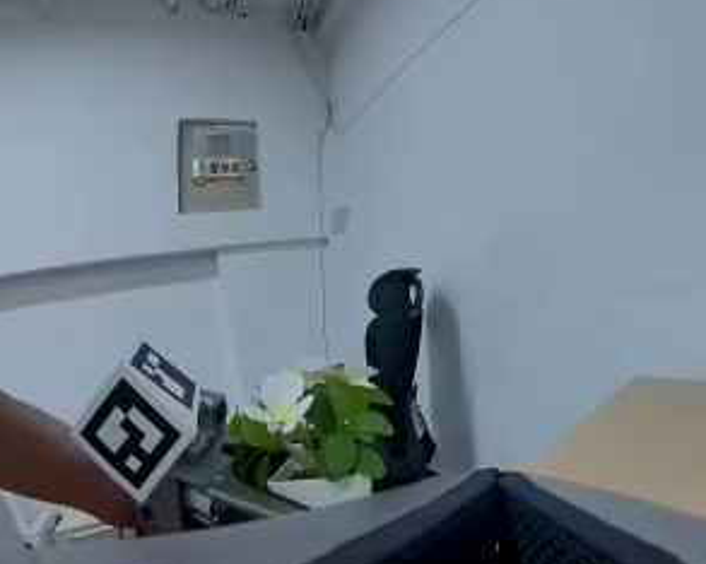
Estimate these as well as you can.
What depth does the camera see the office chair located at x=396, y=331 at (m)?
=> 1.28
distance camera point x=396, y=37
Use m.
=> 1.58
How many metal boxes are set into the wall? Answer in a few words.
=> Just one
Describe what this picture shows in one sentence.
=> A room with pale walls has a metal box on the wall, a flowering plant in a white pot, a tall black chair, and a cube with black-and-white markers in front of an arm.
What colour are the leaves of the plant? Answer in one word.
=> Green
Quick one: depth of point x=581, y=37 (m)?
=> 0.76
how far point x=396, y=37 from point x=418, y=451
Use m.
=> 1.82
